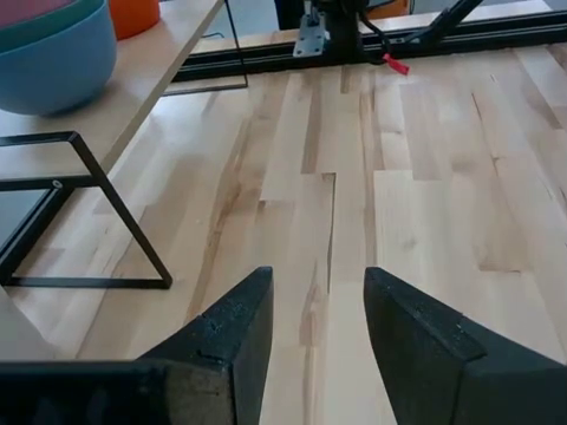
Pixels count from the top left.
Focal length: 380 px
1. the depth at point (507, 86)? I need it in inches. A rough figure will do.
21 inches
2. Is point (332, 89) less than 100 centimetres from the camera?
yes
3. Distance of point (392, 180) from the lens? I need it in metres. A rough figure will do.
0.43 metres
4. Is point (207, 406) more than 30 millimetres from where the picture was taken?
yes
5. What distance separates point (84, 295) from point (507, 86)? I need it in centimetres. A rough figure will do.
59 centimetres
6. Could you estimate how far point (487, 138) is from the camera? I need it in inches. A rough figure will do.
18 inches
